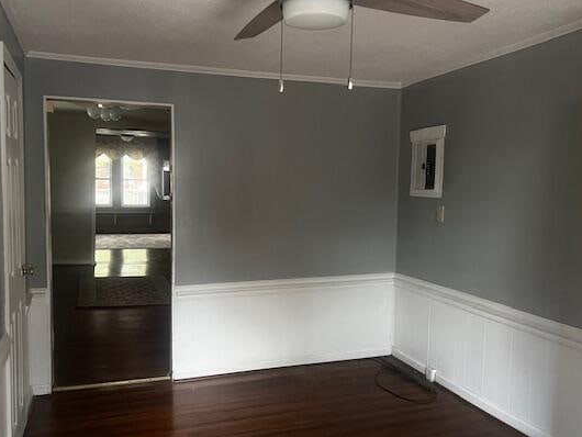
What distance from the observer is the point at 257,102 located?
3631 mm

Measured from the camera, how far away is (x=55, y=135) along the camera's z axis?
24.9 feet

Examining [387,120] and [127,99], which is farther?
[387,120]

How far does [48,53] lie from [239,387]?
257cm

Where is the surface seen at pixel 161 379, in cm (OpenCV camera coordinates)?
(-94, 117, 353)

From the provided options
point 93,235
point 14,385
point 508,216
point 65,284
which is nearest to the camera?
point 14,385

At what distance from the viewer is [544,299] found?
2.78 m

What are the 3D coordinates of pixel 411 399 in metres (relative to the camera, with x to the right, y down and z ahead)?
(0.81, 1.22, 3.35)

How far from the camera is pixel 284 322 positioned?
3.81 meters

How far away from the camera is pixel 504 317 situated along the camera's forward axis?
9.92 ft

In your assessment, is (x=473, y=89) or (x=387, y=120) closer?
(x=473, y=89)

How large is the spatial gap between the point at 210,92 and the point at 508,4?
1.99 meters

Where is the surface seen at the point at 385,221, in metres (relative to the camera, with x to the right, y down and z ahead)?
(0.78, 0.02, 4.09)

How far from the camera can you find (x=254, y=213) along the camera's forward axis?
367cm

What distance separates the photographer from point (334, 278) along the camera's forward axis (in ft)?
13.0

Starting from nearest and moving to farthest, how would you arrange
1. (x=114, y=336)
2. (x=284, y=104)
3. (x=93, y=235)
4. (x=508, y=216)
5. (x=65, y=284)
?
1. (x=508, y=216)
2. (x=284, y=104)
3. (x=114, y=336)
4. (x=65, y=284)
5. (x=93, y=235)

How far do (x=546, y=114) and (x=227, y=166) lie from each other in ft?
6.71

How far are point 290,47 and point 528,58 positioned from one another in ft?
4.50

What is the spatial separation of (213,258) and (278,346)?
34.3 inches

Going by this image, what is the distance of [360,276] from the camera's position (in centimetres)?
403

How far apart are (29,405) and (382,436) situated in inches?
84.8

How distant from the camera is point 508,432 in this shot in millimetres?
2942

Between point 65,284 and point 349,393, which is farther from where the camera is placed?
point 65,284
